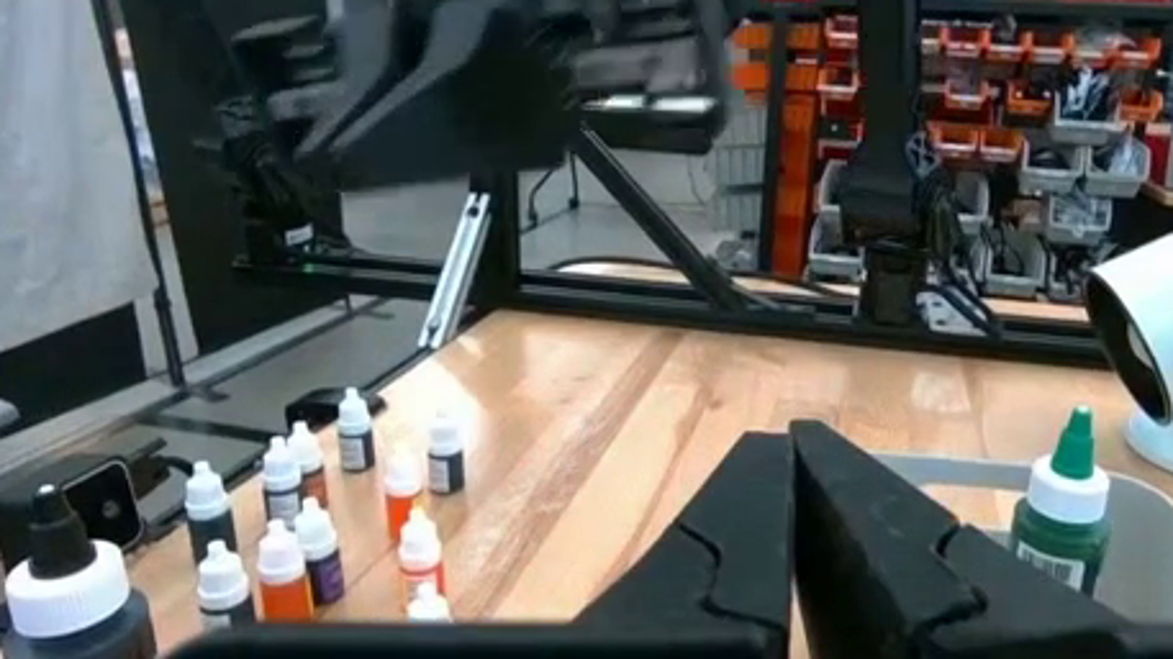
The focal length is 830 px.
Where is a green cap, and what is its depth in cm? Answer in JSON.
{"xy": [1071, 460], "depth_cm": 30.3}
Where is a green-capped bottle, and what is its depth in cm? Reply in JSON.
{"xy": [1058, 524], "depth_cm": 30.2}
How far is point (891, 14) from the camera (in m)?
0.60
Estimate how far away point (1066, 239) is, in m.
2.12
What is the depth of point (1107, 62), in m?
1.99
